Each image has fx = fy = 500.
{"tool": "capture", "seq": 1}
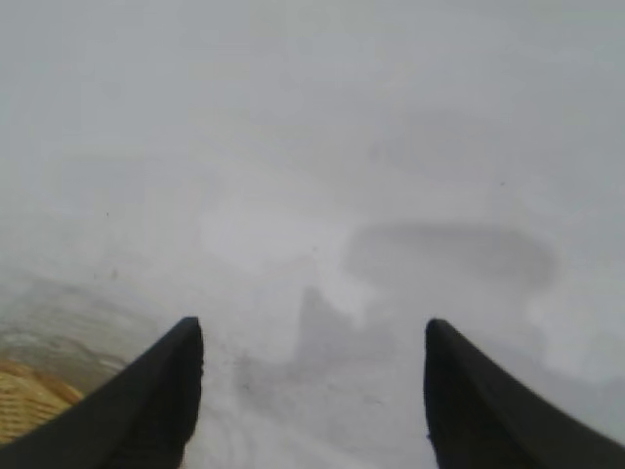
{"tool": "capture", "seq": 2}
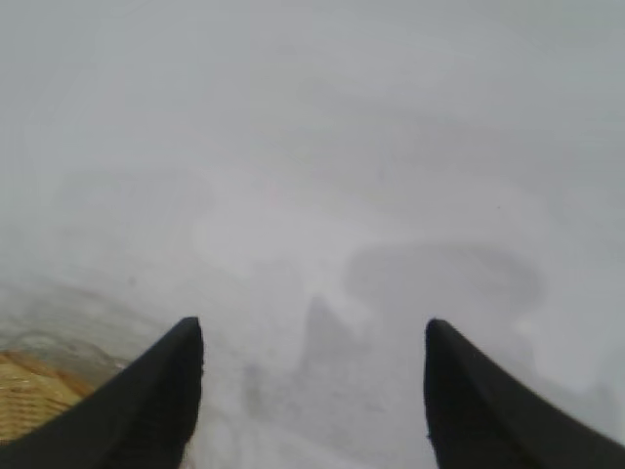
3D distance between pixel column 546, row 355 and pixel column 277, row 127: 15.9 cm
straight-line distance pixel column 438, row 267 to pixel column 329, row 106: 9.4 cm
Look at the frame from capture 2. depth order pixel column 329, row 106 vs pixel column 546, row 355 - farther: pixel column 329, row 106
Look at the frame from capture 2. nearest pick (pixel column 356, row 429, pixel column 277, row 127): pixel column 356, row 429
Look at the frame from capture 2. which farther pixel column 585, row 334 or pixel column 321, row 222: pixel column 321, row 222
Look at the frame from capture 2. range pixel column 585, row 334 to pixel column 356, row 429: 10.1 cm
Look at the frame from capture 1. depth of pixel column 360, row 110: 22.5 cm
